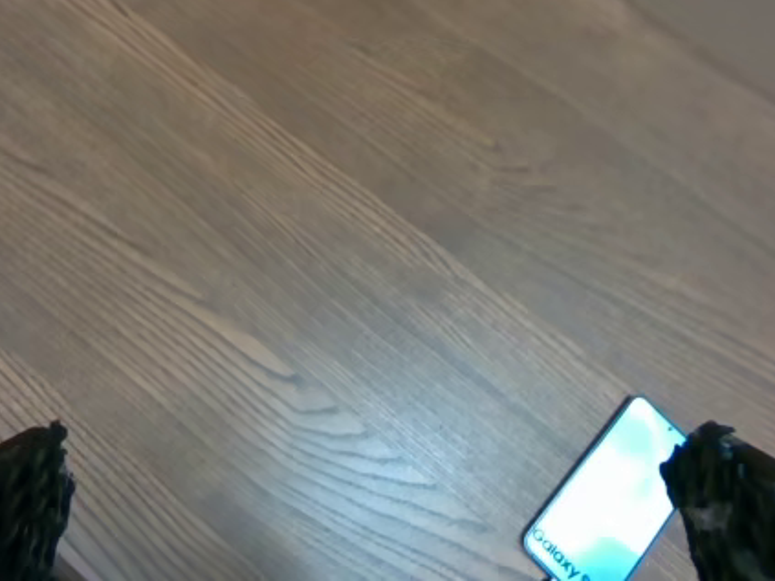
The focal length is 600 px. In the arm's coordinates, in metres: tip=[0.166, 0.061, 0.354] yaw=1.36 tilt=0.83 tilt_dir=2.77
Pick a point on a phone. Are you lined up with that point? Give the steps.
Phone: at (590, 536)
Where the gripper would land if it went straight down: (263, 473)
Error right in the picture ≈ 0.248 m
Error up in the picture ≈ -0.043 m
Picture right, in the arm's axes = (cos(yaw), sin(yaw)) = (cos(1.36), sin(1.36)) = (0.209, 0.978)
Picture up, in the arm's axes = (-sin(yaw), cos(yaw)) = (-0.978, 0.209)
Move = error right · picture right + error up · picture up = 0.248 · (0.209, 0.978) + (-0.043) · (-0.978, 0.209) = (0.094, 0.234) m
New position = tip + move = (0.166, 0.061) + (0.094, 0.234) = (0.260, 0.295) m
Distance to move = √(0.094² + 0.234²) = 0.252 m
Lined up (within 0.02 m)? 0.252 ≥ 0.02, so no
